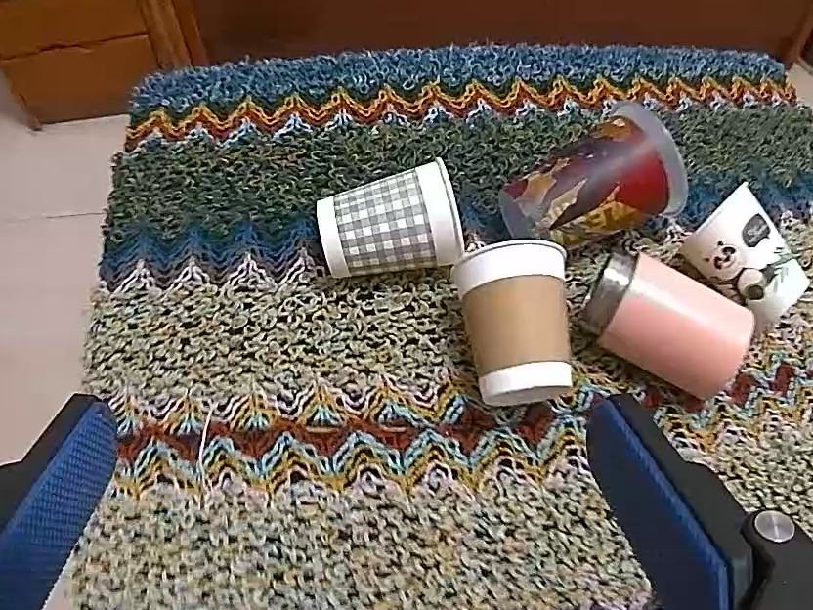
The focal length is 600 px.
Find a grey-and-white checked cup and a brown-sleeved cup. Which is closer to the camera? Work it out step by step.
Grey-and-white checked cup: at (391, 221), depth: about 36.2 cm
Brown-sleeved cup: at (515, 322), depth: about 31.8 cm
Compare the depths: 31.8 < 36.2
Closer: brown-sleeved cup
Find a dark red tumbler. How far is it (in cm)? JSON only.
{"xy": [597, 187], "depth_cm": 35.9}
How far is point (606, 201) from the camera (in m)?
0.359
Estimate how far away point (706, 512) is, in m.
0.069
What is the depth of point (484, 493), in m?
0.325
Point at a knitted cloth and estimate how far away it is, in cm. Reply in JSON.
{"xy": [344, 557], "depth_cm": 31.0}
